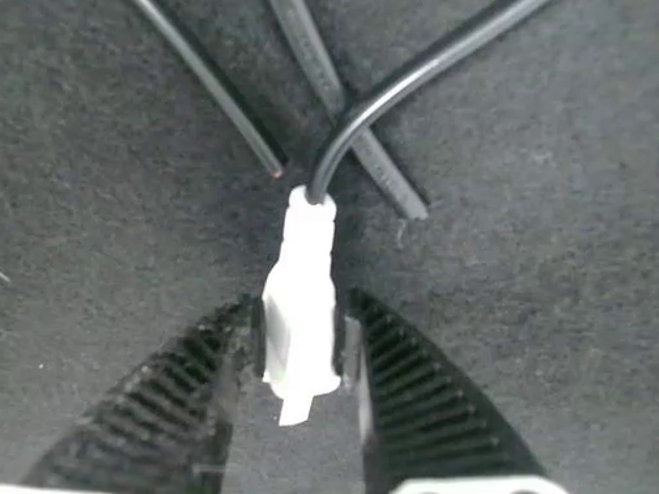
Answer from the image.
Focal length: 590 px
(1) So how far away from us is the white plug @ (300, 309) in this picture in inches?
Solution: 4.6in
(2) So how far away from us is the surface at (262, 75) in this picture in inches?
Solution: 3.9in
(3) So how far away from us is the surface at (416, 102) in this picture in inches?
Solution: 3.9in
